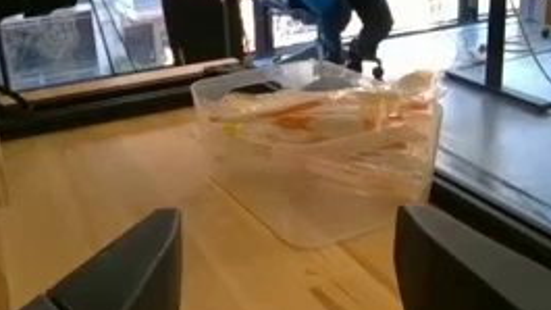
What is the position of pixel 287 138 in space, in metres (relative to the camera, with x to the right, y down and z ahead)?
(0.009, -0.014, 0.538)

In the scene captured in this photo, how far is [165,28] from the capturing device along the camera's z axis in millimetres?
3727

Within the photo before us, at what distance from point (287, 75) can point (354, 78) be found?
70 millimetres

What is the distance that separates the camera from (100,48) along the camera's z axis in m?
3.752

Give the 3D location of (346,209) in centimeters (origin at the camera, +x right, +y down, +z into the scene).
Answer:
(4.9, 3.7, 48.2)

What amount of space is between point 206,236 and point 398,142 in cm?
15.7

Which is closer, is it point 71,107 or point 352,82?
point 352,82

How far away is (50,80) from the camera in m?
3.724

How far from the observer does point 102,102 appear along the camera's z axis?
0.781 metres

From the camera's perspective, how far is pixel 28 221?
1.781ft

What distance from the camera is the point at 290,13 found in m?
3.533

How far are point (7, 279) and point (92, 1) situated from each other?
11.287 feet

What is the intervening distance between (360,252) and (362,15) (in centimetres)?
291.1

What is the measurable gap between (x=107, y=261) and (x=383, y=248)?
413mm

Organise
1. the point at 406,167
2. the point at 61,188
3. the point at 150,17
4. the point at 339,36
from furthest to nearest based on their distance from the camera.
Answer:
the point at 150,17 > the point at 339,36 > the point at 61,188 > the point at 406,167

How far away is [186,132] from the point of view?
0.721 metres

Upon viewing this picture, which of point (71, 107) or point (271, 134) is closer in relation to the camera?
point (271, 134)

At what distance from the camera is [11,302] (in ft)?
1.432

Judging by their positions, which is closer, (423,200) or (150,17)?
(423,200)

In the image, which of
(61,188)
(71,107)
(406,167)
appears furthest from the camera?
(71,107)

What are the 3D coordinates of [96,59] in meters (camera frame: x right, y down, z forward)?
(-1.023, -0.547, 3.768)

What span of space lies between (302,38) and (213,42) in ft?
1.890

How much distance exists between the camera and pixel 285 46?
153.06 inches
